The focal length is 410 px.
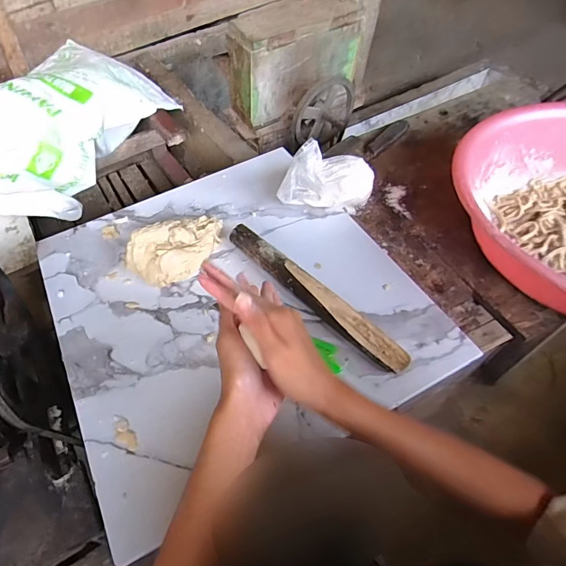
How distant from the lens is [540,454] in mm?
1511

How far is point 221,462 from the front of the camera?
1.073 ft

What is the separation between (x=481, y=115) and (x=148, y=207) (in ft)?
2.33

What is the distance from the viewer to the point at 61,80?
3.088 feet

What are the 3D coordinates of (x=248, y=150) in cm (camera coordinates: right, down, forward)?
(-10.4, -38.1, 113.0)

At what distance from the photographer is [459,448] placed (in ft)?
1.17

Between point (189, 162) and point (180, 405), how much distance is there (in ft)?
3.33

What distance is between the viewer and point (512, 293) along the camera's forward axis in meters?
0.63

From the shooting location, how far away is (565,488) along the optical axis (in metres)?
1.53

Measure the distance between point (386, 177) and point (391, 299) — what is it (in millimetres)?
269

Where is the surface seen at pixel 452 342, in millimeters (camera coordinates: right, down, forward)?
(216, 74, 582)

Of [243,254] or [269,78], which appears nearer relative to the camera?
[243,254]

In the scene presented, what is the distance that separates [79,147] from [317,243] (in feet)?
2.29

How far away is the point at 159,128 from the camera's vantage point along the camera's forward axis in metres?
1.04

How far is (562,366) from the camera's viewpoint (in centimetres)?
151.1

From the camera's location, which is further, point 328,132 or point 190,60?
point 190,60

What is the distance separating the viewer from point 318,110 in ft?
3.56

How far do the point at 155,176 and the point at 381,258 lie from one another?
904 mm

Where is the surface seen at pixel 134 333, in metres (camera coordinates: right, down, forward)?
(-0.215, 0.070, 0.564)

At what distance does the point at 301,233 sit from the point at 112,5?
4.228 ft

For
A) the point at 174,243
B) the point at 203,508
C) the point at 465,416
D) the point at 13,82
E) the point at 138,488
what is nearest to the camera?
the point at 203,508

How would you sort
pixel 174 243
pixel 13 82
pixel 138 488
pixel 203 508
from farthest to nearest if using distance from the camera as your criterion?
pixel 13 82 → pixel 174 243 → pixel 138 488 → pixel 203 508

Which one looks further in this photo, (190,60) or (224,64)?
(190,60)
